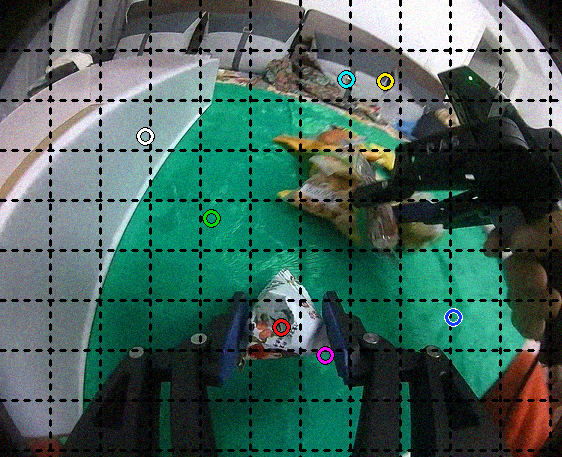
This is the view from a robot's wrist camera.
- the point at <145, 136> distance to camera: 130 millimeters
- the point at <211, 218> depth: 177 millimeters
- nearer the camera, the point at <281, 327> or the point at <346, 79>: the point at <281, 327>
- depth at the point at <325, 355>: 133 millimeters
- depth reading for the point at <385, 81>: 999 millimeters
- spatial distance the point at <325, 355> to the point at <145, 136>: 213 millimeters
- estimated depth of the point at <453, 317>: 193 millimeters
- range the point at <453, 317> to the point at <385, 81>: 1462 millimeters
